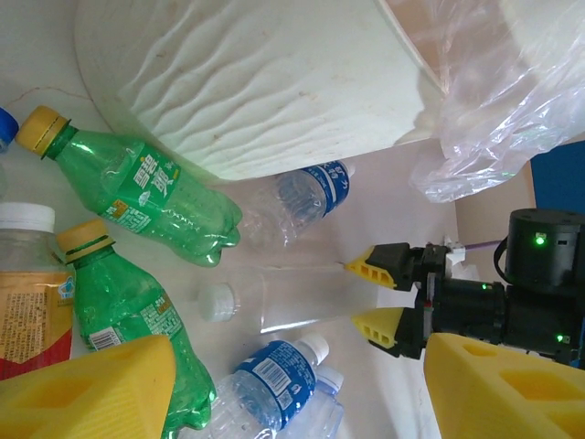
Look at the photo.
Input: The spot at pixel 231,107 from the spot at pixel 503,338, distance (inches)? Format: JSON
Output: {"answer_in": 11.6}
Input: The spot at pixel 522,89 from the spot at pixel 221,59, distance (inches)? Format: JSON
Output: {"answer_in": 5.0}
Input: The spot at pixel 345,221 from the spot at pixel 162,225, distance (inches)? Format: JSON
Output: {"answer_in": 10.8}
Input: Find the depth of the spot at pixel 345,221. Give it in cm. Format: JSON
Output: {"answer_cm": 47.7}
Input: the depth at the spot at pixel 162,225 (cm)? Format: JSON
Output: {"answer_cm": 25.4}
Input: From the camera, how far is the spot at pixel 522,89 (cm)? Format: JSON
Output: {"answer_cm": 12.0}
